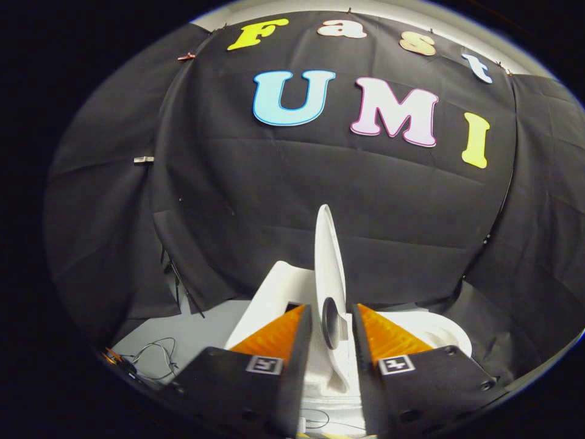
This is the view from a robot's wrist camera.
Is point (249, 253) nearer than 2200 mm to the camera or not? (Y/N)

Y

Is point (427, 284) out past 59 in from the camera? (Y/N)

N

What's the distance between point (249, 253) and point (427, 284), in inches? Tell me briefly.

The segment joining point (249, 253) and point (427, 284) has a length of 40.0 in.

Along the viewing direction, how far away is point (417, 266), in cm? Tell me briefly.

The distance between the lens and point (417, 266) is 83.5 cm.

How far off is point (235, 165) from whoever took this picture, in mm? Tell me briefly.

Point (235, 165) sits 814 mm from the camera.

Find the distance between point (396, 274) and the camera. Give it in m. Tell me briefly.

From where the picture was taken, point (396, 274) is about 0.882 m away.

